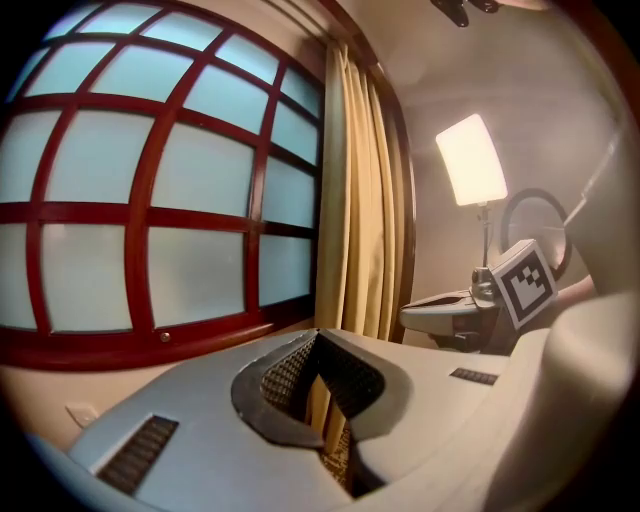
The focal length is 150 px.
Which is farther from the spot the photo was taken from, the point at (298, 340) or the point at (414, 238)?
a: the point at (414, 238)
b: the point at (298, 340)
a: the point at (414, 238)
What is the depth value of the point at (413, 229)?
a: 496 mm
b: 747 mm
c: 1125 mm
b: 747 mm
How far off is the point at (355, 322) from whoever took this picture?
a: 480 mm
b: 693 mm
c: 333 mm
a: 480 mm
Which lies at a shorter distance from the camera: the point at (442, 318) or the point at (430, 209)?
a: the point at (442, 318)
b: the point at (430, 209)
a: the point at (442, 318)
